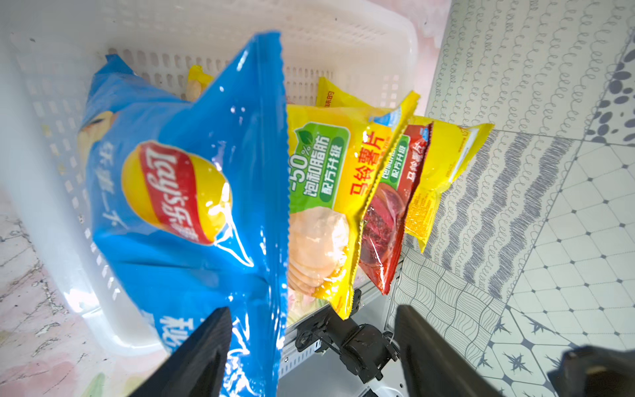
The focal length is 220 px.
(1) In this wrist-cam shot, is the red bag at pixel column 387, row 212 on the left or the right side of the fingers?
Solution: right
(2) tell me up or down in the wrist image to point at the white basket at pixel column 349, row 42
Solution: up
(3) how far left right up down to get on the yellow bag at pixel column 455, row 142
Measure in inches.
Solution: 6.4 in right, then 0.8 in up
(4) what sideways move puts the gripper in line with the white basket (inches)?
Solution: 1.6 in right
